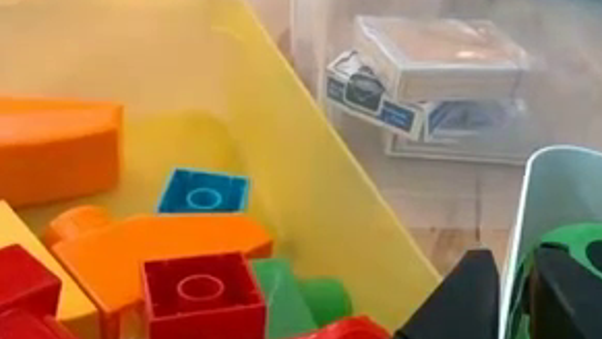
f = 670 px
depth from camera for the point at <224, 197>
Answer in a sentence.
In this image, the depth of the point at <224, 197> is roughly 0.291 meters.
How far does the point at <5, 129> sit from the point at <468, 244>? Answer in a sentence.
The distance separating the point at <468, 244> and the point at <5, 129> is roughly 0.205 meters.
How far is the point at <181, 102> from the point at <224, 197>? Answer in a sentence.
A straight line from the point at <181, 102> to the point at <224, 197> would be 0.113 meters long.
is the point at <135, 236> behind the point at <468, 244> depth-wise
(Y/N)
N
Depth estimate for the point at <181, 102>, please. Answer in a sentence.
The camera is separated from the point at <181, 102> by 0.388 meters.
